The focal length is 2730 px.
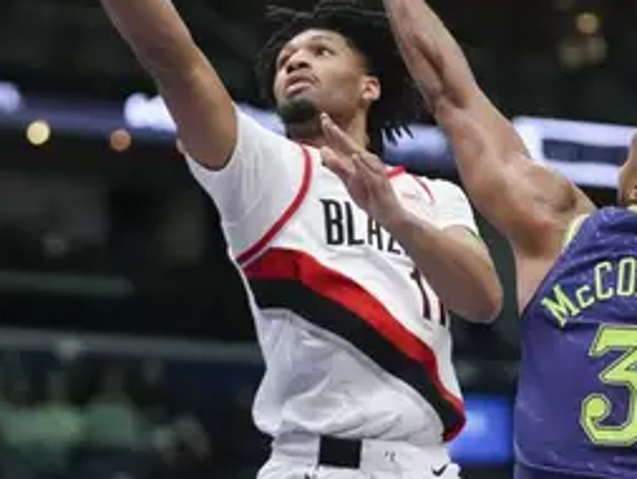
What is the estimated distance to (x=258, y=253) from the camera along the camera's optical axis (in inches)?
232

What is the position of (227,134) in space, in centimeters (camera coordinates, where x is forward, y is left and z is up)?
(575, 19, 22)

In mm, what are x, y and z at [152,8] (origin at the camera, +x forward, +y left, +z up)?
(5469, 331, 460)

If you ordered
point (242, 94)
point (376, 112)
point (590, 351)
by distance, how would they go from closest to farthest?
1. point (590, 351)
2. point (376, 112)
3. point (242, 94)

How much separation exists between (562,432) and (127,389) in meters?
11.9

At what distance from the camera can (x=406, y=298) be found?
5947 mm

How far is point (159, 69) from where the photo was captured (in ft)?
18.2

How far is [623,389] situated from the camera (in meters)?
5.10

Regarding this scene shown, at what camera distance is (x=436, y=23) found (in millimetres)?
5755

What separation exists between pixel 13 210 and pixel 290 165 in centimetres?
1224

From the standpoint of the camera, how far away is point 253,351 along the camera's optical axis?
17393 mm

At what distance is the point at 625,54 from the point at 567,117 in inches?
62.7

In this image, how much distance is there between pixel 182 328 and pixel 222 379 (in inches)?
20.4

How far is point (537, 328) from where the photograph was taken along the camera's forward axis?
5254 mm

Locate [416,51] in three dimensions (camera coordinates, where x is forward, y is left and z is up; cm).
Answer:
(571, -21, 39)

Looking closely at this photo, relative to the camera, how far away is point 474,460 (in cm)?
1809

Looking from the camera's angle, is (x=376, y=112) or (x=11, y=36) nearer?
(x=376, y=112)

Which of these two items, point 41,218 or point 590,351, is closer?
point 590,351

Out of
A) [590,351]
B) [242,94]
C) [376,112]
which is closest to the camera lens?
[590,351]

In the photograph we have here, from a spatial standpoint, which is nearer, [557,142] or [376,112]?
[376,112]

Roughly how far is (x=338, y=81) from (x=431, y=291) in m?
0.55

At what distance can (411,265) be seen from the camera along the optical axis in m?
5.99

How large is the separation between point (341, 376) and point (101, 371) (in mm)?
11192
